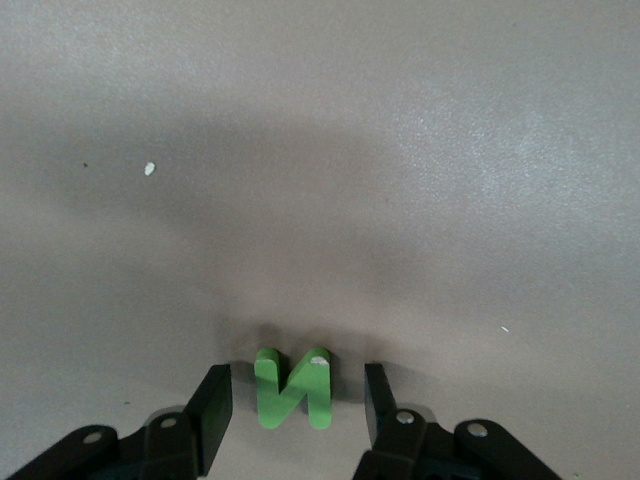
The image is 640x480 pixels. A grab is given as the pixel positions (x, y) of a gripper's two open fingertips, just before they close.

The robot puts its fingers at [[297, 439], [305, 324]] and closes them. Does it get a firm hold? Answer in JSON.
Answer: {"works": true}

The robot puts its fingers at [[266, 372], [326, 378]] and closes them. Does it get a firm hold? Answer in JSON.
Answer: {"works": false, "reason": "too_narrow"}

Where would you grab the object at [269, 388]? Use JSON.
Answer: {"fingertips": [[232, 382], [360, 384]]}

